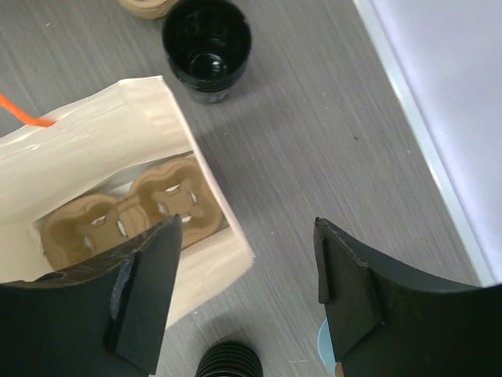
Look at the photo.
[request] How far must I translate sideways so my jaws align with the cup at pixel [206, 33]?
[reply] left: 2.1 in
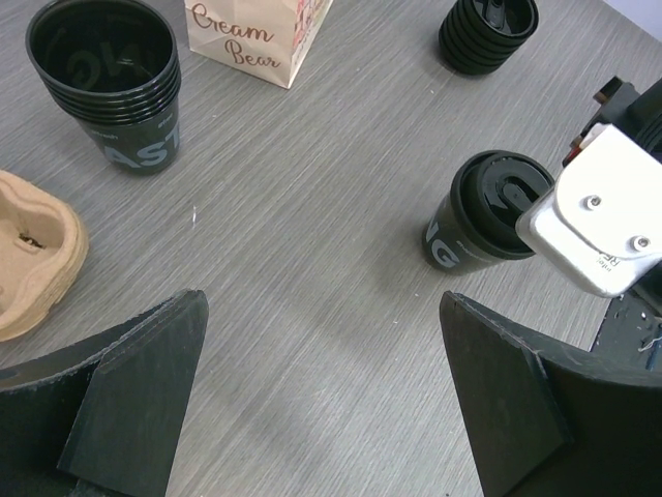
[request] How far must I translate sideways so my jaws align with the cup at pixel [101, 54]?
[reply] left: 6.7 in
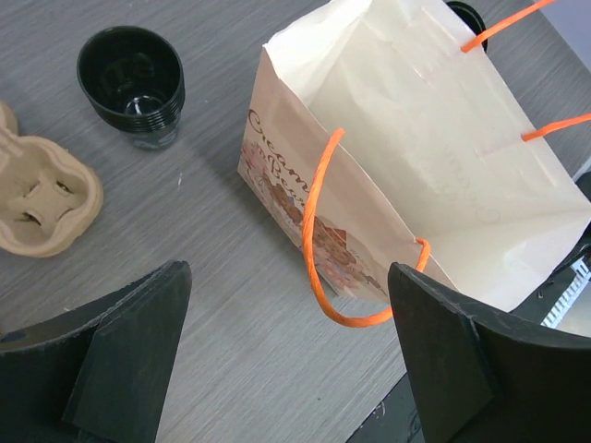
[request] How far must I translate sideways so my jaws align with the brown cup carrier?
[reply] left: 10.3 in
